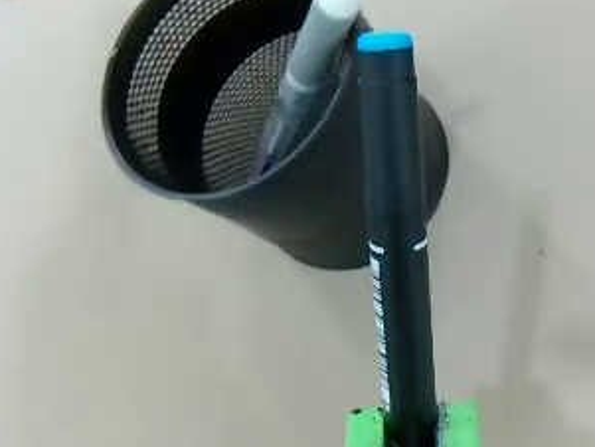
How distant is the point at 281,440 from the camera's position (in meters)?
0.26

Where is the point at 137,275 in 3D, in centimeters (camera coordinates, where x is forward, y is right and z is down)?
(31.0, -7.1, 2.2)

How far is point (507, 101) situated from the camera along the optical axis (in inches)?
10.20

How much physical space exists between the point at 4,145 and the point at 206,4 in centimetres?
20.0

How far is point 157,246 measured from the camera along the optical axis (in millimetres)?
309

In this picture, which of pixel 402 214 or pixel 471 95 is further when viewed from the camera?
pixel 471 95

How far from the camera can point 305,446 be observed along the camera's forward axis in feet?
0.85

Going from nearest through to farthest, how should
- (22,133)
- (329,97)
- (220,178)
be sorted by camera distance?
(329,97), (220,178), (22,133)

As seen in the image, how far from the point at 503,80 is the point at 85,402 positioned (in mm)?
223

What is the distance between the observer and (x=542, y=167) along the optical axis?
0.25m

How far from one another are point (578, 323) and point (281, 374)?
112mm

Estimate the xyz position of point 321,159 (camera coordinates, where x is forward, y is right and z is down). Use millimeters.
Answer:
(187, 6, -17)

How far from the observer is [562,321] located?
23.1 cm

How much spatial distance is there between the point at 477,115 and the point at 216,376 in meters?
0.14

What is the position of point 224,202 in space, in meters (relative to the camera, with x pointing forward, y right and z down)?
(0.188, -0.019, -0.006)

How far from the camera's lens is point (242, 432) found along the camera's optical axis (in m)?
0.27

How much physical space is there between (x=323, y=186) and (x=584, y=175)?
0.10 meters

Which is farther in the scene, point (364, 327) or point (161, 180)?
point (364, 327)

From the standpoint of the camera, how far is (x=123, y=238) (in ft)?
1.04

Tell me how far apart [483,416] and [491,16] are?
154 millimetres

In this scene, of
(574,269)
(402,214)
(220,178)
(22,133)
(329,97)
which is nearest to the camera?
(402,214)

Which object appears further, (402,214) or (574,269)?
(574,269)

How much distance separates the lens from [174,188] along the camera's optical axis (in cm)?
20.9
